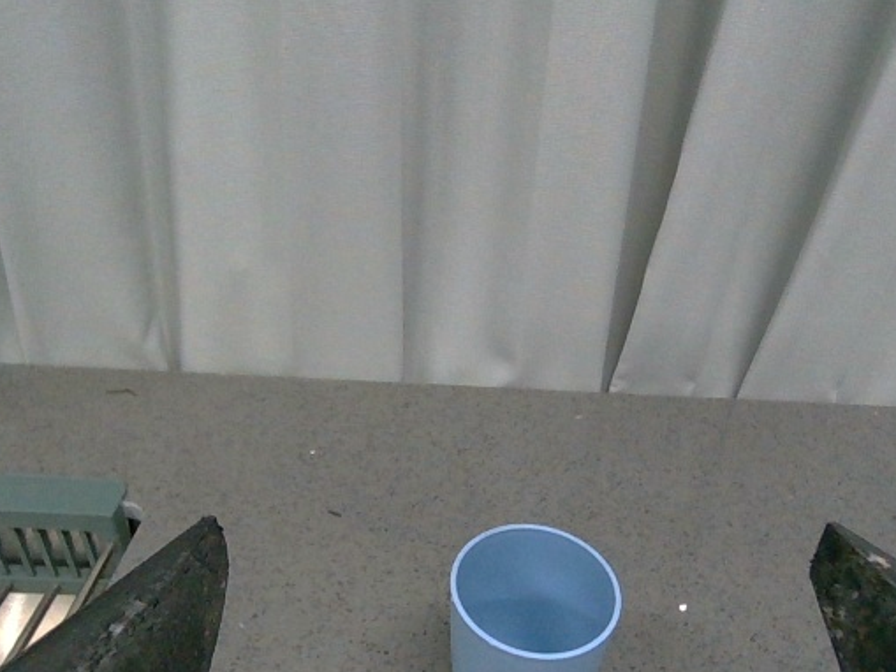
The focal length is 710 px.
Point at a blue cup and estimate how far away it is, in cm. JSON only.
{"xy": [534, 593], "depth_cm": 37.1}
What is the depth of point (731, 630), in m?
0.441
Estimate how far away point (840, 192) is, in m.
0.556
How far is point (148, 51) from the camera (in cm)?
51.8
